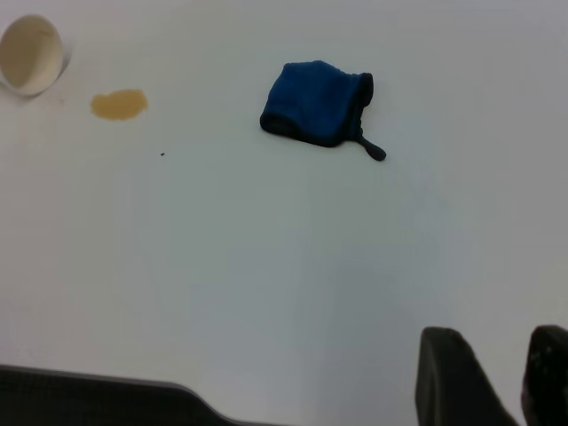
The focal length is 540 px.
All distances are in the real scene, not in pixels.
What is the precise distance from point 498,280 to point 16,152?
1.710 ft

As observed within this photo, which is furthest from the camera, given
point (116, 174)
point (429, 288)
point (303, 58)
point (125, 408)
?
point (303, 58)

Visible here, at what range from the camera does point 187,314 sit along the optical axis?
1.623ft

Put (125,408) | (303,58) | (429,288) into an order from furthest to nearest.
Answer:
1. (303,58)
2. (429,288)
3. (125,408)

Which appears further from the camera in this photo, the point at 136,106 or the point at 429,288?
the point at 136,106

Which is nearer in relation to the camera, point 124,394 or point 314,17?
point 124,394

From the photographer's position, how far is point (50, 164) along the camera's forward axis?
59.2 cm

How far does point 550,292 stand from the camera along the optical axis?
0.505 meters

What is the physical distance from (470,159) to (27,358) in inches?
18.96

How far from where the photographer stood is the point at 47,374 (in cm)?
46.5

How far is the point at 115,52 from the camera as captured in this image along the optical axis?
0.690 meters

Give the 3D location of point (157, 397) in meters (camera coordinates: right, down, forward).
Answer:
(-0.101, 0.150, 0.452)

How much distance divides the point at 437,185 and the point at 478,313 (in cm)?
14.5

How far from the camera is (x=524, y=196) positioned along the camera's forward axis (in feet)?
1.854

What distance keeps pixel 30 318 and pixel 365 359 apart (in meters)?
0.303

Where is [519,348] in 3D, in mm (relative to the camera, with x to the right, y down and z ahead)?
(210, 114, 476)

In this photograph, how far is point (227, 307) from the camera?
1.635ft

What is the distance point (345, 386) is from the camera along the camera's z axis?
1.503 feet

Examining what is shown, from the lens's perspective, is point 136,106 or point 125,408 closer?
point 125,408

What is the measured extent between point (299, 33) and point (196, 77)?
153 millimetres

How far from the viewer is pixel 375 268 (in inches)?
20.47

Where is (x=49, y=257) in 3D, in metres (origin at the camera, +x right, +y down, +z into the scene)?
(-0.223, 0.039, 0.529)

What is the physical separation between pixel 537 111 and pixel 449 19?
18.2 cm
